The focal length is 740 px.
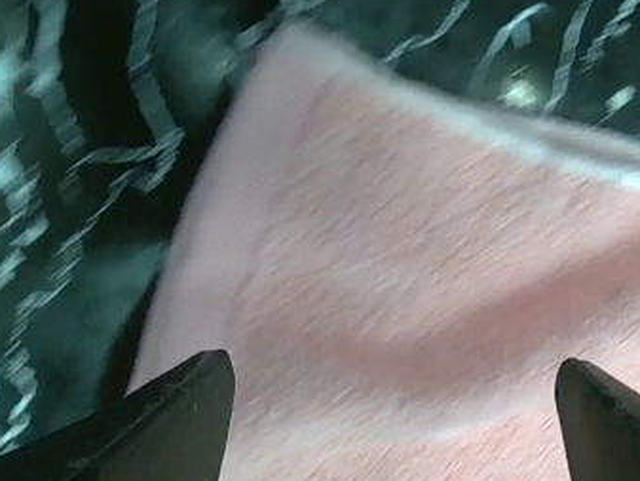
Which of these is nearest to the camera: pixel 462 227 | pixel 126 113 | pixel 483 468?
pixel 126 113

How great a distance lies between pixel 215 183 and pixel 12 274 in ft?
0.161

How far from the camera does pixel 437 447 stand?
0.222m

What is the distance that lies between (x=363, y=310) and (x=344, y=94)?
0.058 metres

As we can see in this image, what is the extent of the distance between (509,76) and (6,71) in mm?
113

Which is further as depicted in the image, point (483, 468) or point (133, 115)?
point (483, 468)

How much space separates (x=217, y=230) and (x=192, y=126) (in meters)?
0.026

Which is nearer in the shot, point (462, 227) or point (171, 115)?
point (171, 115)

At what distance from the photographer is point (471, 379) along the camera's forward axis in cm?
21.4

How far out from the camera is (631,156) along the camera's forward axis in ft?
0.657

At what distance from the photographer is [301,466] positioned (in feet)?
0.668

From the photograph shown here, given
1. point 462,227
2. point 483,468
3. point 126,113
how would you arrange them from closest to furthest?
point 126,113
point 462,227
point 483,468

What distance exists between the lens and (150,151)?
6.65 inches

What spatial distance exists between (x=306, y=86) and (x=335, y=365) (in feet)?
0.244

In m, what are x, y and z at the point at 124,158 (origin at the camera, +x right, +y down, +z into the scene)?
(-0.042, -0.018, 0.168)

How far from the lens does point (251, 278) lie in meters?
0.186

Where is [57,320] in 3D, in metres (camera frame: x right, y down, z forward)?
(-0.061, 0.019, 0.180)

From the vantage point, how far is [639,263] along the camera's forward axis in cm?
21.3

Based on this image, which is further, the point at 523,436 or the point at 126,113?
the point at 523,436

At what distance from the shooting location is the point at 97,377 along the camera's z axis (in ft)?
0.619

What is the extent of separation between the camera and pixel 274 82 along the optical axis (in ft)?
0.554

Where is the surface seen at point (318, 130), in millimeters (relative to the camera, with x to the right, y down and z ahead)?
(0, -25, 175)
